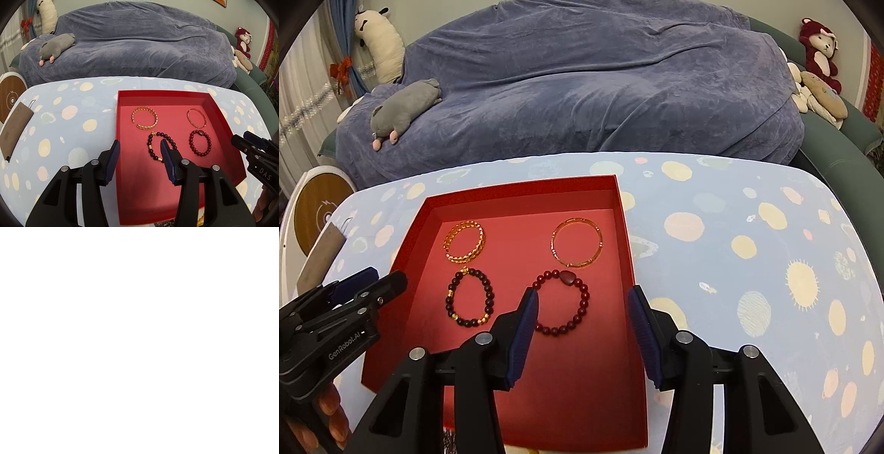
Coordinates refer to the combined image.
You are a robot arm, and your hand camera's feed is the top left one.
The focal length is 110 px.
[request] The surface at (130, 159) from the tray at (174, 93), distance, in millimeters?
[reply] 174mm
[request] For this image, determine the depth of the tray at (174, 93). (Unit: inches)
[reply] 9.5in
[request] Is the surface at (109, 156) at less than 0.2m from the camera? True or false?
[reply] True
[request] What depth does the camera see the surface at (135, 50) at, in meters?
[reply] 0.666m
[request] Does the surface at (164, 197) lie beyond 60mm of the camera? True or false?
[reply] True
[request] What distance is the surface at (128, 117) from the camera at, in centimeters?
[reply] 23.6cm
